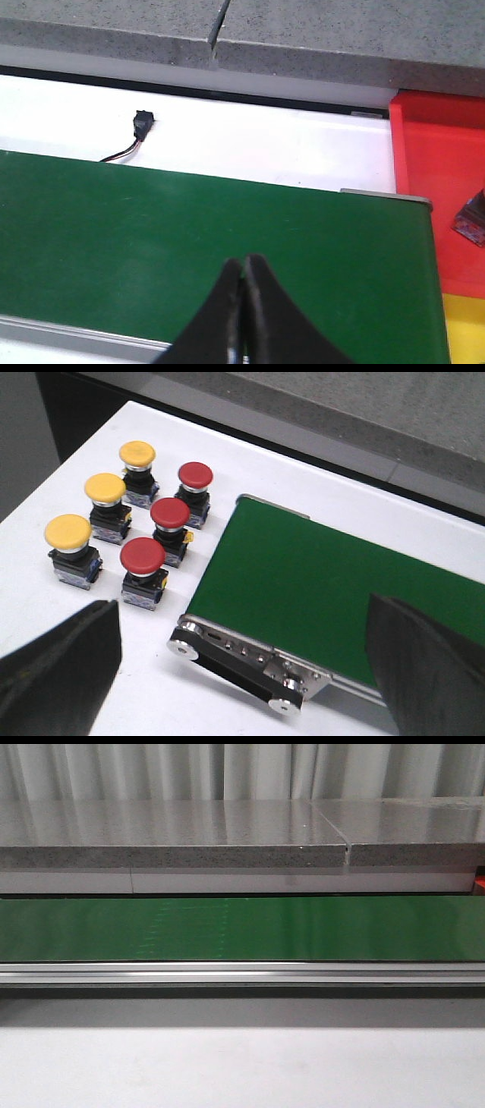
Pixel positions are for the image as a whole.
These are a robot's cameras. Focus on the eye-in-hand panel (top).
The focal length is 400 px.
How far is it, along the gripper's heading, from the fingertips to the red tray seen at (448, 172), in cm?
Around 33.7 cm.
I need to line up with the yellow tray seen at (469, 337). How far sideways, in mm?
Right 192 mm.
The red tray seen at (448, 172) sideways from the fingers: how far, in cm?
Right 23.0 cm.
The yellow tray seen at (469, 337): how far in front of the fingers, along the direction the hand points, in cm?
Around 18.4 cm.
